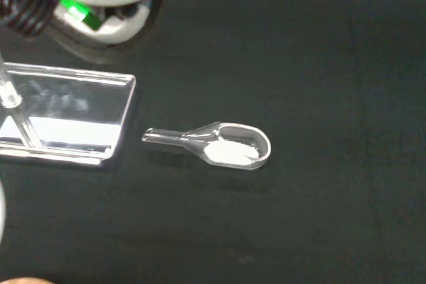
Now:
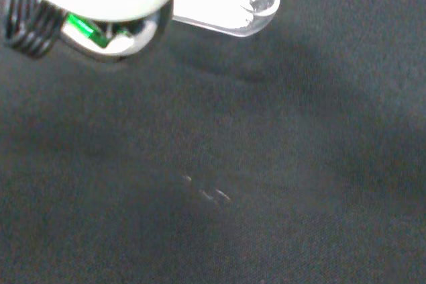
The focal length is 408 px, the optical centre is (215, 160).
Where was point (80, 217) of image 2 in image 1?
[185, 273]
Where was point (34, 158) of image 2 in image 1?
[159, 246]
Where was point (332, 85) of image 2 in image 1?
[310, 188]
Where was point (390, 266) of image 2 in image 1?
out of view
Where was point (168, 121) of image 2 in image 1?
[222, 219]
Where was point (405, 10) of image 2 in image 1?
[352, 135]
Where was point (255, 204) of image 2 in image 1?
[272, 259]
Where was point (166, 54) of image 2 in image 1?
[216, 182]
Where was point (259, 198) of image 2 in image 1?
[274, 256]
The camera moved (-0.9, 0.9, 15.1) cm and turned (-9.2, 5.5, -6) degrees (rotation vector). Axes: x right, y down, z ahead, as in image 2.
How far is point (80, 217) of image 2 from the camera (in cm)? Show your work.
Match in image 1: (185, 273)
Lens distortion: small
Without the rotation = (185, 273) rotated by (9.2, -5.5, 6) degrees = (139, 200)
Shift in x = 139 - 80 = 59 px
Pixels from centre = 139 - 215 = -76 px
Depth = (focal length · move right - pixels from centre · move ahead) / shift = (408 · (-0.9) - (-76) · 15.1) / 59 = (-367.2 - (-1147.6)) / 59 = 780.4 / 59 = 13.2 cm
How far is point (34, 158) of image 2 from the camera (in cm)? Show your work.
Match in image 1: (159, 246)
Lens distortion: small
Without the rotation = (159, 246) rotated by (9.2, -5.5, 6) degrees = (115, 172)
Shift in x = 115 - 34 = 81 px
Pixels from centre = 115 - 215 = -100 px
Depth = (focal length · move right - pixels from centre · move ahead) / shift = (408 · (-0.9) - (-100) · 15.1) / 81 = (-367.2 - (-1510)) / 81 = 1142.8 / 81 = 14.1 cm
